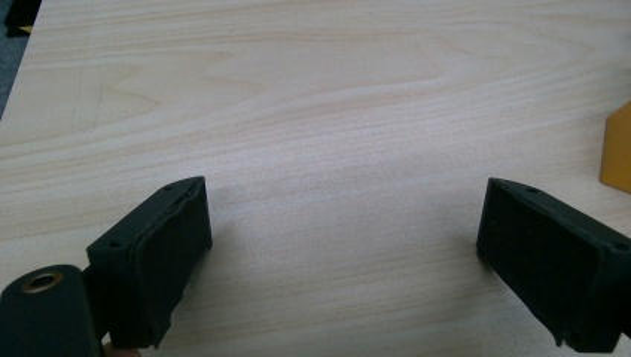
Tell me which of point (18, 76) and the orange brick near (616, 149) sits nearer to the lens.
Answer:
The orange brick near (616, 149).
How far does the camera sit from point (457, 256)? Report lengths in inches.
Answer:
4.0in.
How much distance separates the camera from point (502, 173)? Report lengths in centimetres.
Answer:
11.3cm.
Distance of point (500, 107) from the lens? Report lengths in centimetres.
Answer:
12.7cm.
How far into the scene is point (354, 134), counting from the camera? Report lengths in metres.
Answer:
0.122m.
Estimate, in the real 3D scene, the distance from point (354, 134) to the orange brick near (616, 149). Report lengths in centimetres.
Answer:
9.0cm.
